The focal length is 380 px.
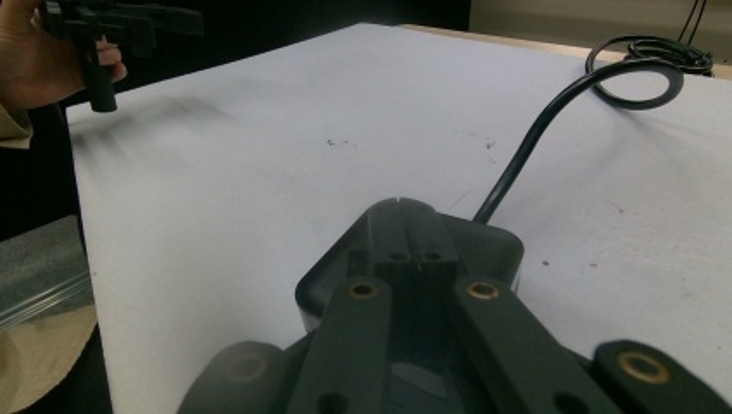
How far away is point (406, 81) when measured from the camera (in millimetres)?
419

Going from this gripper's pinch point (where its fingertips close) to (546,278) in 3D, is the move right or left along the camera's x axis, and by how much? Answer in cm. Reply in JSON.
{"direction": "right", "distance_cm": 8.0}

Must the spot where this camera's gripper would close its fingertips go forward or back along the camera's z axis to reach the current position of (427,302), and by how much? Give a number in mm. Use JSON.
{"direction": "back", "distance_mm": 32}

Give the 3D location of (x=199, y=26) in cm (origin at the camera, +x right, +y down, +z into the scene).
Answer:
(-17.7, -19.2, 39.8)

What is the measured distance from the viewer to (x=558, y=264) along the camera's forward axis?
0.19m

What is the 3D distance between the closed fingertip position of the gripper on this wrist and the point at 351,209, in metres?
0.13

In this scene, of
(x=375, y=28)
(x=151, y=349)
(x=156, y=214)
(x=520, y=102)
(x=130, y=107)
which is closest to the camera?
(x=151, y=349)

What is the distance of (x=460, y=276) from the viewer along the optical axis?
0.08 metres

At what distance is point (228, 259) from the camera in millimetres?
221

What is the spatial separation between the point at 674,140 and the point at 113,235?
1.299ft

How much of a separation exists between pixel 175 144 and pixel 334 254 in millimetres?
311

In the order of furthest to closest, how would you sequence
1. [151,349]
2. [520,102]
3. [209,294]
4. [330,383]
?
[520,102]
[209,294]
[151,349]
[330,383]

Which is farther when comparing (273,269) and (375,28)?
(375,28)

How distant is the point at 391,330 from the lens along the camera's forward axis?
6.3cm

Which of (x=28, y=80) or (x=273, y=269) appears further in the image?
(x=28, y=80)

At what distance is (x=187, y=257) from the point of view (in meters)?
0.23

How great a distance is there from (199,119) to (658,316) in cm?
41.6

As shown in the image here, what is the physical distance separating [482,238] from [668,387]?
6.4cm

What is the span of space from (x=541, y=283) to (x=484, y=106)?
212 millimetres

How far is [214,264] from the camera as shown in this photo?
21.8cm

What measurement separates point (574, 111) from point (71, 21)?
42.1cm

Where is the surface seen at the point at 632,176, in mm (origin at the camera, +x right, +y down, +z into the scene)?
(170, -19, 237)

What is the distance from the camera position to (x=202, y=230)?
24.6 centimetres

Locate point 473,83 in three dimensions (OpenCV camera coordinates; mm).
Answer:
(113, -129, 392)

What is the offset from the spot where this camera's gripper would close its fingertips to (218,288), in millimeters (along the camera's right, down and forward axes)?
(-88, 38, 90)

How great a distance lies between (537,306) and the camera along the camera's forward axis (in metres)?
0.17

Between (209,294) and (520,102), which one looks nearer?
(209,294)
